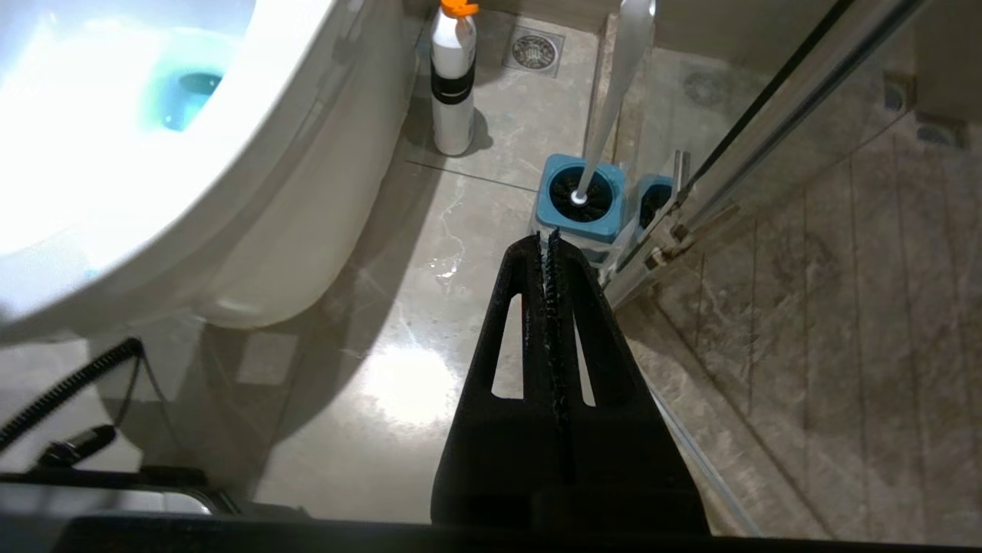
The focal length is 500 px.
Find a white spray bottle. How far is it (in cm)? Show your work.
Pixel: (450, 84)
Opposite edges: (430, 77), (474, 78)
Size in the image = √((474 − 430)² + (78 − 77)²) = 44 px
Physical size ≈ 5.9 cm
Distance from the camera = focal length × physical size / size in the image = 500 × 5.9 / 44 = 67.0 cm
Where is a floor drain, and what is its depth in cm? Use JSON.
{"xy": [534, 51], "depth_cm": 90.9}
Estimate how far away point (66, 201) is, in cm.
44.7
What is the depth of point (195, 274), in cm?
37.1
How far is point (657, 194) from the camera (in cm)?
48.8
